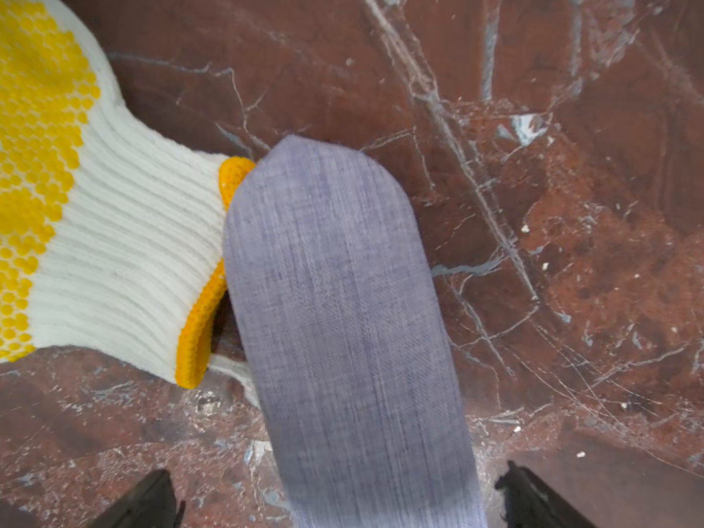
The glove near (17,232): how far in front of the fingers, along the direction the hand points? It's 4.0cm.
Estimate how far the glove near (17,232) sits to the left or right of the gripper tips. It comes to 10.1cm to the left.
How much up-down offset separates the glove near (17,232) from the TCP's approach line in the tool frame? Moving 5.7cm up aligns it.
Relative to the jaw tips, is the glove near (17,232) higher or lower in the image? The glove near (17,232) is higher in the image.
